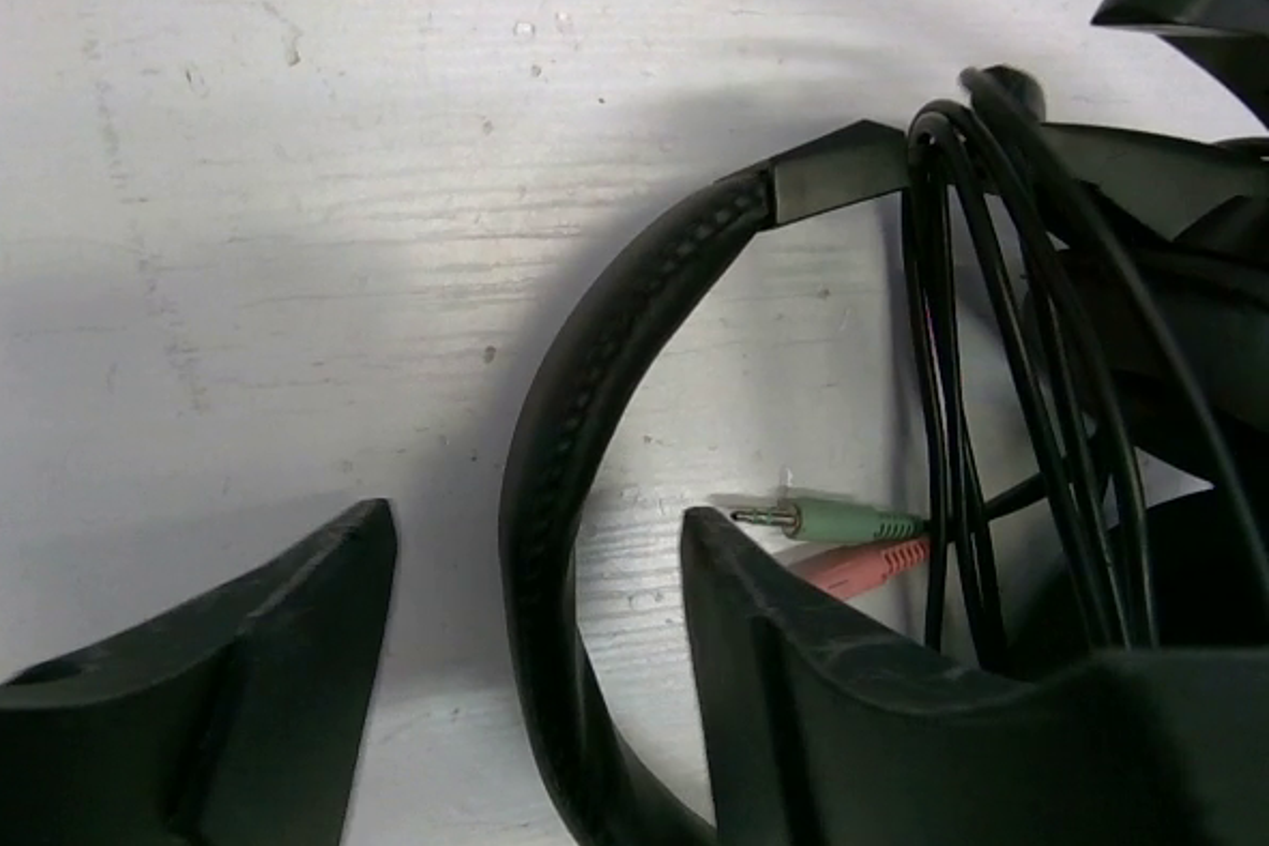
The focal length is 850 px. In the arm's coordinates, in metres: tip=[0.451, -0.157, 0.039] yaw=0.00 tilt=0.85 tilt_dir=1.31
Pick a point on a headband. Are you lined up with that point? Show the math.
Headband: at (561, 507)
Spot straight below the gripper: (535, 523)
Error right in the picture ≈ 0.001 m
Error up in the picture ≈ 0.006 m
Picture right, in the arm's axes = (cos(yaw), sin(yaw)) = (cos(0.00), sin(0.00)) = (1.000, 0.000)
Picture up, in the arm's axes = (-sin(yaw), cos(yaw)) = (0.000, 1.000)
Move = error right × picture right + error up × picture up = 0.001 × (1.000, 0.000) + 0.006 × (0.000, 1.000) = (0.001, 0.006) m
Target = tip + move = (0.451, -0.157) + (0.001, 0.006) = (0.452, -0.151) m
Distance to move = √(0.001² + 0.006²) = 0.006 m
Lined up (within 0.02 m)? 0.006 < 0.02, so yes
